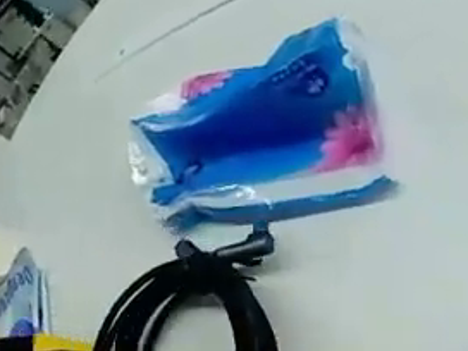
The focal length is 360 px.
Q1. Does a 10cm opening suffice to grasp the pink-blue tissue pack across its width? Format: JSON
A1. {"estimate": true}

